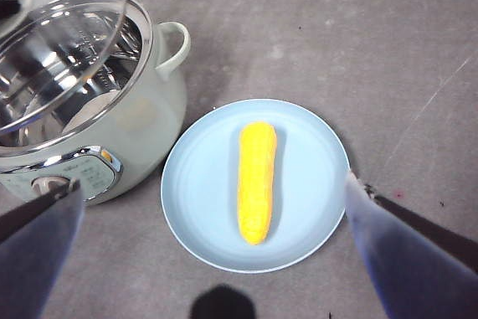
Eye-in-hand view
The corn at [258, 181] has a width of 3.6 centimeters.
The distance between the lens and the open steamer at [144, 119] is 39.1 centimeters.
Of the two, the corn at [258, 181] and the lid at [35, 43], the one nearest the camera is the corn.
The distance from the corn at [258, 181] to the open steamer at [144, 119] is 13.3 centimeters.
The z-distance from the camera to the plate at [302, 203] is 38.7 centimeters.
